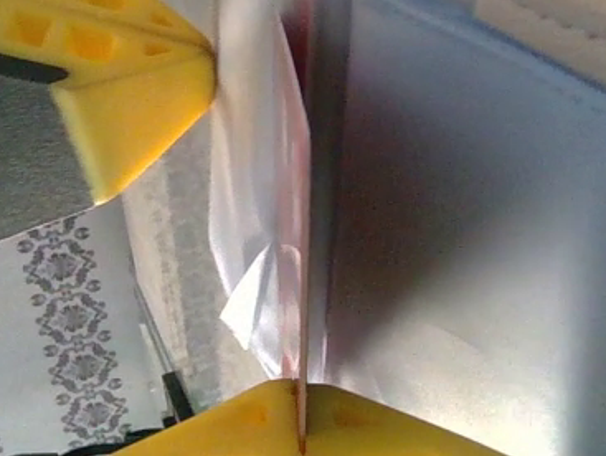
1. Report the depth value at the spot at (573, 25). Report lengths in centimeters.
6.1 cm from the camera.
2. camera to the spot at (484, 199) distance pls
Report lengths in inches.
Maybe 3.1 in.
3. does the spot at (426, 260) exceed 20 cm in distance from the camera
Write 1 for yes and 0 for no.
0
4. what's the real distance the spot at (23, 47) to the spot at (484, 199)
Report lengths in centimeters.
I get 9.6 cm.
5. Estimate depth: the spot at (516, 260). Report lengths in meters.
Roughly 0.077 m.
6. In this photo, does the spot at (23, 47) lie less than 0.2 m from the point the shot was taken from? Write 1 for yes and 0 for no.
1
